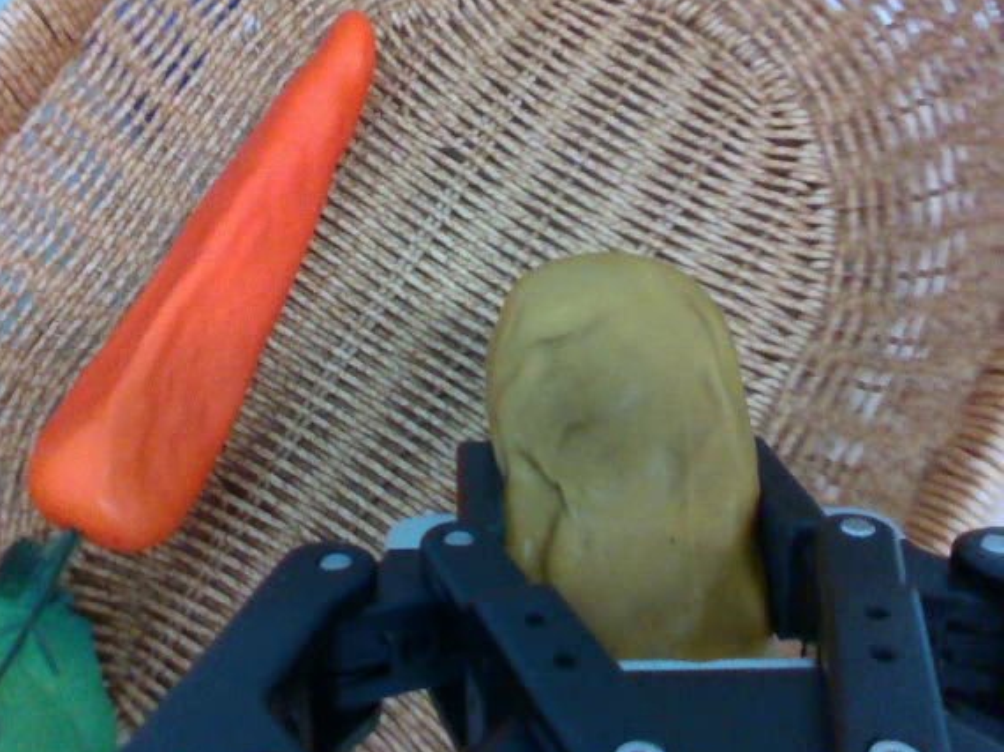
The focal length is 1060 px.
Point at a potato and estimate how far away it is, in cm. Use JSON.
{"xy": [622, 437], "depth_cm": 16.4}
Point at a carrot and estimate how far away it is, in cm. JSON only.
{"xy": [125, 455], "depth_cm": 26.5}
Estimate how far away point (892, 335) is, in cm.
28.1
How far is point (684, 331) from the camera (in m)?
0.170
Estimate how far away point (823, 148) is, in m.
0.313
